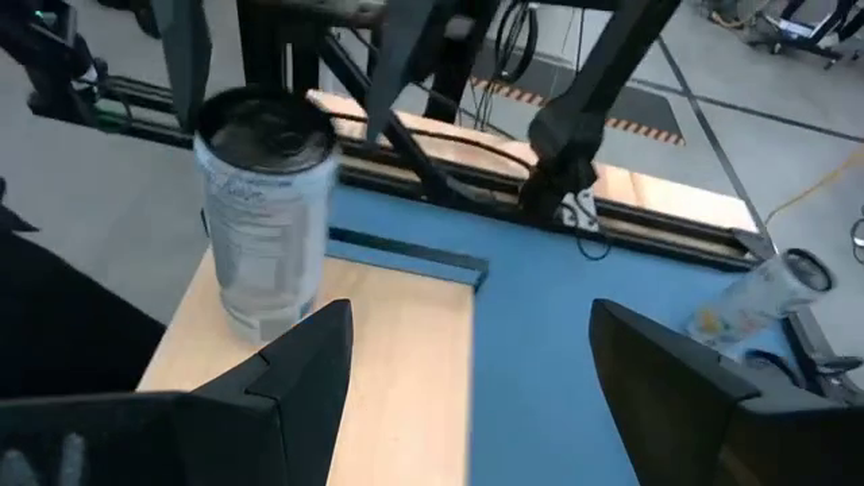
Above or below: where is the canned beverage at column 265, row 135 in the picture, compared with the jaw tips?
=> Above.
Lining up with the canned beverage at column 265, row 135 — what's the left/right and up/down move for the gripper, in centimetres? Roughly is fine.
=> 7 centimeters left / 4 centimeters up.
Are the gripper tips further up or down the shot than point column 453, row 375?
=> Up.
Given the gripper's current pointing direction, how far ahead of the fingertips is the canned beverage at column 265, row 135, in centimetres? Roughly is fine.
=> 7 centimeters.
